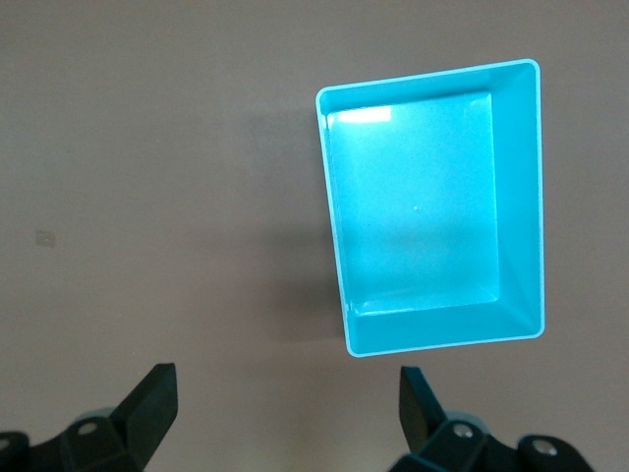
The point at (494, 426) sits 58.6 cm from the camera.
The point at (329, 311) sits 56.1 cm from the camera.
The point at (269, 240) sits 54.4 cm from the camera.
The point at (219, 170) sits 52.8 cm from the camera.
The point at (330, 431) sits 59.7 cm from the camera.
